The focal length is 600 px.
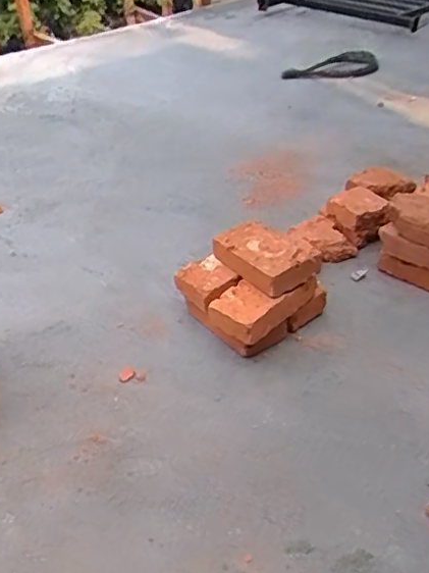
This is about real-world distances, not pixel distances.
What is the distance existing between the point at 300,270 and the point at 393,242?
10.44 inches

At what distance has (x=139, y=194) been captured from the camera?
5.257 feet

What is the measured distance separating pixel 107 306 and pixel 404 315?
60.0 cm

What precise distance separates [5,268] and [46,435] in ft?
1.776

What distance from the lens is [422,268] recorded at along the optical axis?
1218 mm

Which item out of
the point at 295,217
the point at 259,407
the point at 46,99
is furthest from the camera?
the point at 46,99

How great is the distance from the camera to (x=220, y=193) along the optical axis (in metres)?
1.627

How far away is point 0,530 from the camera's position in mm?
836

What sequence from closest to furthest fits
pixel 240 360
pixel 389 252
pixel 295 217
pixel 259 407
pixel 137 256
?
pixel 259 407, pixel 240 360, pixel 389 252, pixel 137 256, pixel 295 217

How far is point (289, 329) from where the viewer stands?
3.677 ft

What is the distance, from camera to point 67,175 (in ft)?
5.797

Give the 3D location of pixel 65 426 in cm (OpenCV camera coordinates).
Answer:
(-25.0, 23.6, 99.4)

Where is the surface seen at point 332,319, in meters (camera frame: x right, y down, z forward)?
(0.233, 0.066, 1.179)

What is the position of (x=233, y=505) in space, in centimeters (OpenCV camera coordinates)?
(2.8, 31.4, 84.8)

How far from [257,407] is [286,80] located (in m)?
1.642

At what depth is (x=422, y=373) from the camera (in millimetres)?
1033

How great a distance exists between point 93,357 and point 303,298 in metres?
0.410

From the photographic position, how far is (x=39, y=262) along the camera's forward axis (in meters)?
1.401

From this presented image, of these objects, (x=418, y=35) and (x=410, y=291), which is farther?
(x=418, y=35)

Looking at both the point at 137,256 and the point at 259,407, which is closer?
the point at 259,407

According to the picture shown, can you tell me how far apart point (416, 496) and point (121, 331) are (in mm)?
619

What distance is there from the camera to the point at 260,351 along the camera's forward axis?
3.597 ft

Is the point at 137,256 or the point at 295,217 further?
the point at 295,217
